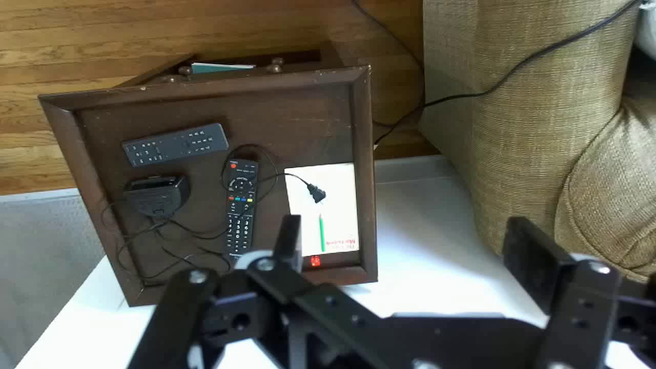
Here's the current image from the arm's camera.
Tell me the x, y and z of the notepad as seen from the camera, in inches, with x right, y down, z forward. (0.2, 1.8, 27.7)
